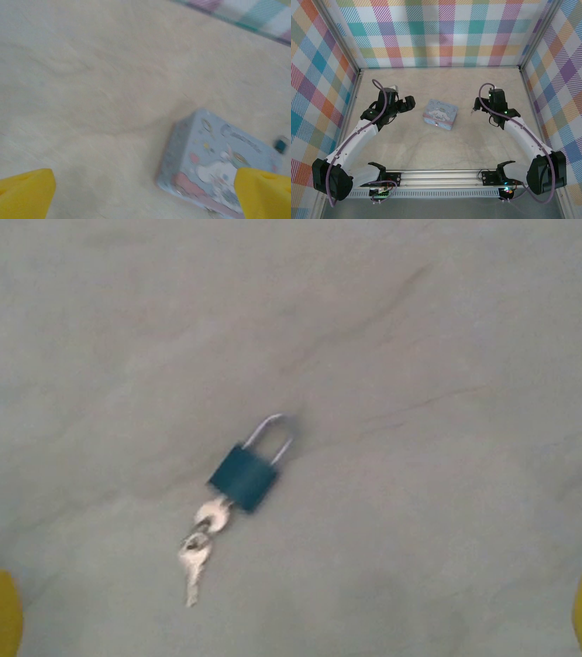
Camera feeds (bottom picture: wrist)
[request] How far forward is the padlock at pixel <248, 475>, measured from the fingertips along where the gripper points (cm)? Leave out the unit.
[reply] 14.1
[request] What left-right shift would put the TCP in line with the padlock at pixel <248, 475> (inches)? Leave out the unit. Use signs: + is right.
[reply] -0.8
